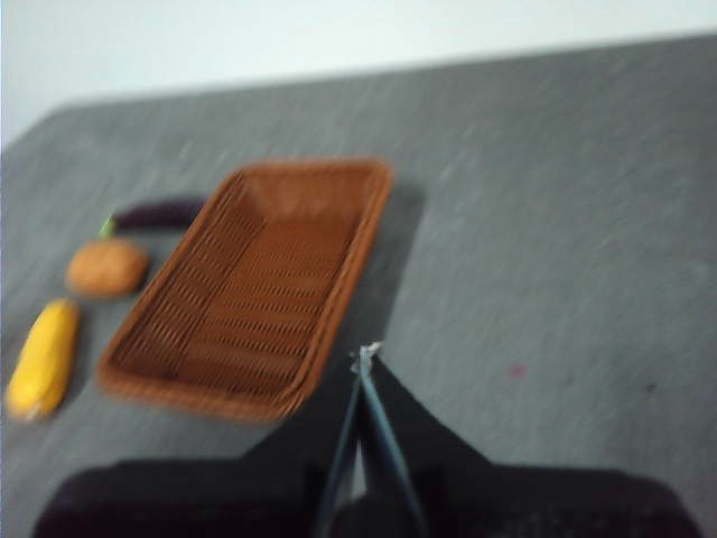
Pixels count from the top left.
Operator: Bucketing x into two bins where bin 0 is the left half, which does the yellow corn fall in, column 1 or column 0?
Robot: Column 0.
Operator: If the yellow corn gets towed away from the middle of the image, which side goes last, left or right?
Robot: Right.
